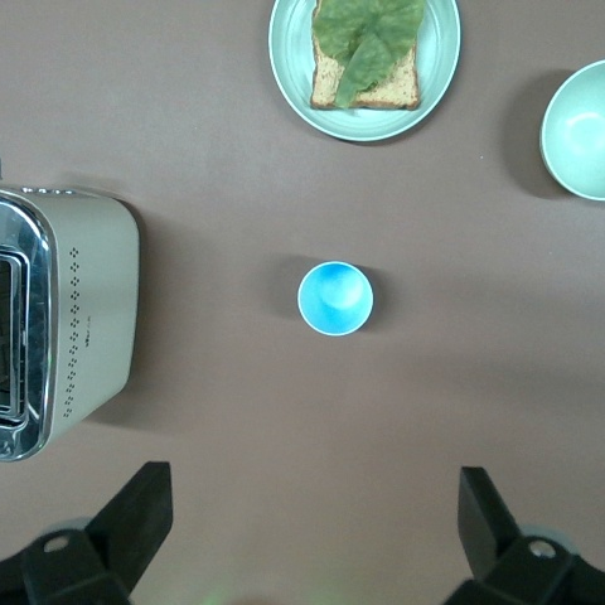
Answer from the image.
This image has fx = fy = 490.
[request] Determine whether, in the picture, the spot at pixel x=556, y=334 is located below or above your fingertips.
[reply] In the picture, the spot at pixel x=556, y=334 is above the fingertips.
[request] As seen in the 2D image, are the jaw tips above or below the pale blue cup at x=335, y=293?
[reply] The jaw tips appear below the pale blue cup at x=335, y=293 in the 2D image.
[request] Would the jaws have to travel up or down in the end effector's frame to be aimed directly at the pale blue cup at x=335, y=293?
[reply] Shift up.
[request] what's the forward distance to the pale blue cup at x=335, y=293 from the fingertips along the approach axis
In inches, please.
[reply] Still 16.5 in.
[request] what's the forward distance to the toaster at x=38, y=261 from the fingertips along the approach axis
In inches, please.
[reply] Still 9.9 in.
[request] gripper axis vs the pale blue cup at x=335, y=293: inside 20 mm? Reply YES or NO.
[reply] NO.
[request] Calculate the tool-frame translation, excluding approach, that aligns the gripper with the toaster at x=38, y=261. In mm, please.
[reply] Move the gripper 250 mm to the left and 80 mm up.
